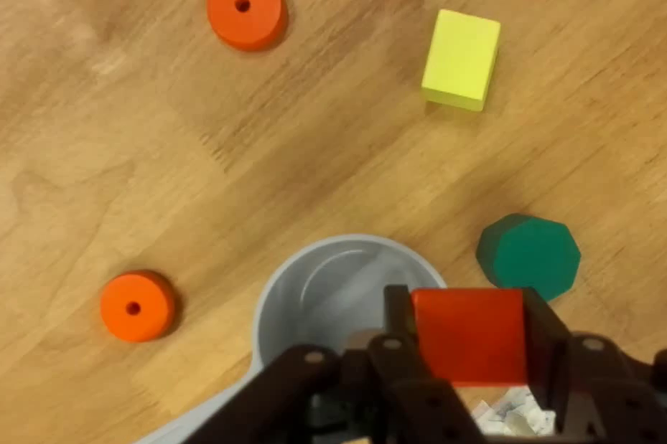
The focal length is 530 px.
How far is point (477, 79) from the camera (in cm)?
23.3
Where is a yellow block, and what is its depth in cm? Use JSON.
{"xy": [462, 58], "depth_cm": 23.2}
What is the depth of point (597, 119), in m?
0.262
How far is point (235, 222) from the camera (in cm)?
27.2
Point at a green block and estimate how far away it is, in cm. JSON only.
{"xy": [538, 258], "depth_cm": 23.1}
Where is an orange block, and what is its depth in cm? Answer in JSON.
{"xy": [469, 343], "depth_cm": 15.5}
